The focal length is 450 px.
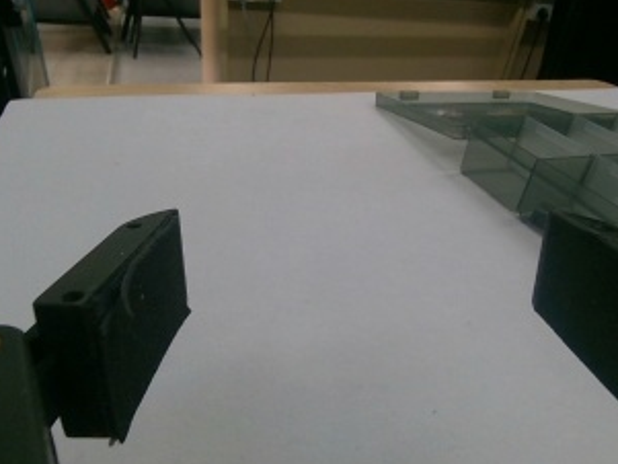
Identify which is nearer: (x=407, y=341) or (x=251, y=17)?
(x=407, y=341)

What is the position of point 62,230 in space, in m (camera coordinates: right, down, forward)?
(-0.127, -0.001, 0.231)

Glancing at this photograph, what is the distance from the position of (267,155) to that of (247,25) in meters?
1.263

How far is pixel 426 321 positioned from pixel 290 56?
1.454 m

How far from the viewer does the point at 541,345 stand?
0.196 meters

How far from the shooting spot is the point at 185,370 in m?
0.169

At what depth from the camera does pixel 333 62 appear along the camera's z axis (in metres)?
1.549

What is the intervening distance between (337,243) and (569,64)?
125.1 centimetres

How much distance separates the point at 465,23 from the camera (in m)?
1.583

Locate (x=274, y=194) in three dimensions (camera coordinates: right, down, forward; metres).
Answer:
(-0.022, -0.024, 0.278)

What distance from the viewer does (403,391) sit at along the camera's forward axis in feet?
0.557

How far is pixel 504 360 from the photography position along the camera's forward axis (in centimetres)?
18.7

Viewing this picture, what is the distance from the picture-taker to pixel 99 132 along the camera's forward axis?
0.328m

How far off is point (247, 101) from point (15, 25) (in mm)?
1234

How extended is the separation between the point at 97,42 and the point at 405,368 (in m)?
3.460

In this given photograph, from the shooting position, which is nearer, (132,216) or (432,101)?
(132,216)

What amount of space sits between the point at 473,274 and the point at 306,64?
1438 mm

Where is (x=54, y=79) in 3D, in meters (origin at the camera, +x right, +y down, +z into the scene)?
(-1.345, -0.809, 2.348)

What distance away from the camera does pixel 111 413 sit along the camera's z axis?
7.3 centimetres

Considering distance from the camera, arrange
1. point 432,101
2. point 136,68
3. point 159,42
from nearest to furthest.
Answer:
point 432,101 < point 136,68 < point 159,42

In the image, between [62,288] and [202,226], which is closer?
[62,288]

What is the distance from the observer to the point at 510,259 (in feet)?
0.800

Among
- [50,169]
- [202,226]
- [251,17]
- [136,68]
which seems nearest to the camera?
[202,226]
